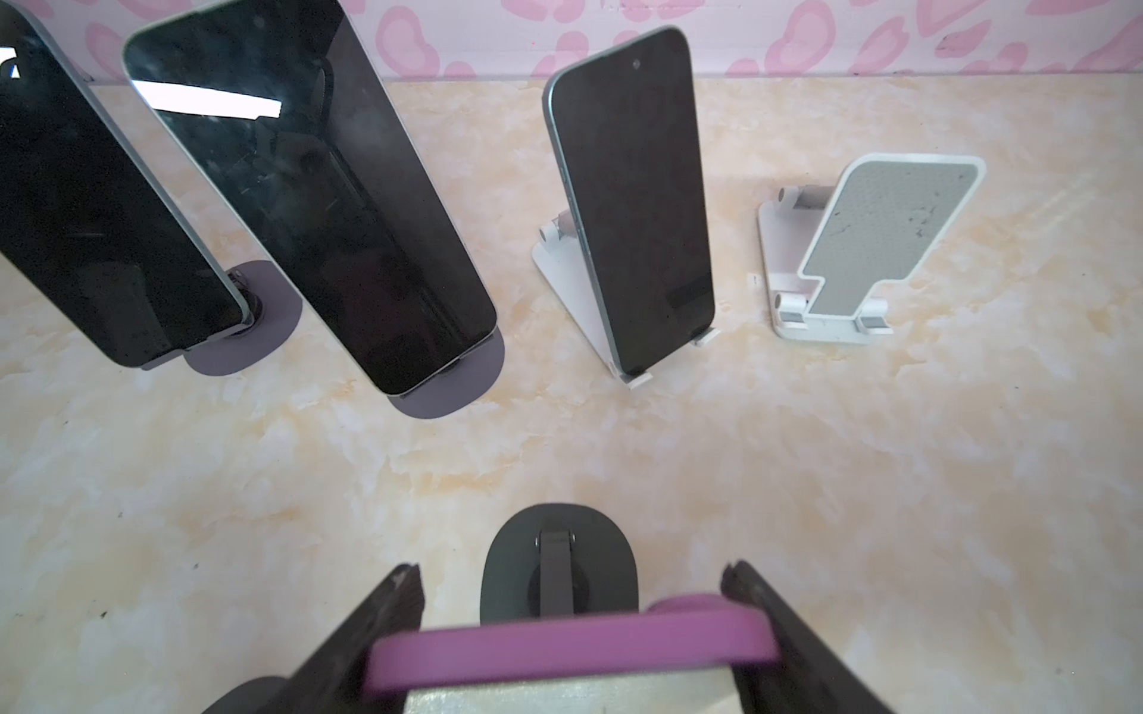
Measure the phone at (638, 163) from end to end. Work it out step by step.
Real size ≈ 14.4 cm
Opposite edges: (608, 50), (686, 341)
Apparent size = √((686 - 608)² + (341 - 50)²) = 301 px
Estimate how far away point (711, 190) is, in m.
0.322
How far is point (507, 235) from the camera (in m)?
0.307
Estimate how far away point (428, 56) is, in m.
0.402
